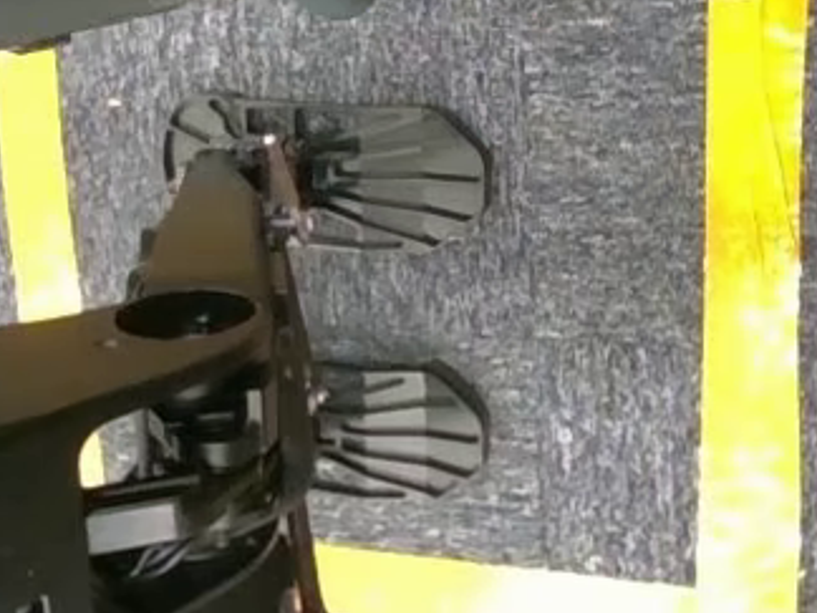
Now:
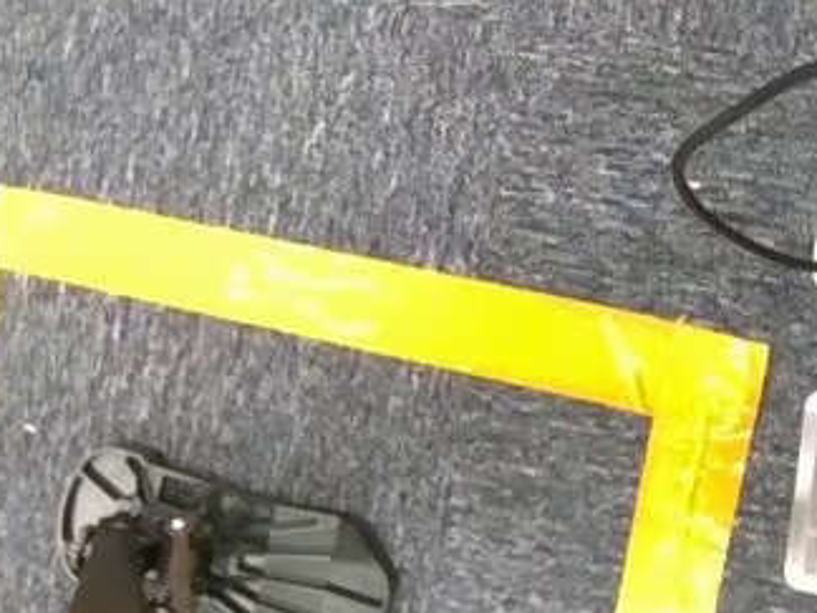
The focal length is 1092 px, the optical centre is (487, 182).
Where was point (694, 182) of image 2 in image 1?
out of view
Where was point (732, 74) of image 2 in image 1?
out of view
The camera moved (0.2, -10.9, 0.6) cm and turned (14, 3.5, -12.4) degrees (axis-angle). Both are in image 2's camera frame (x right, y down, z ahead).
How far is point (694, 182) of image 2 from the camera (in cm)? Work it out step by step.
In image 1: out of view, so can't triangulate
Depth ≈ 71.0 cm
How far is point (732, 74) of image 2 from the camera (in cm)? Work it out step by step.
In image 1: out of view, so can't triangulate
Depth ≈ 70.7 cm
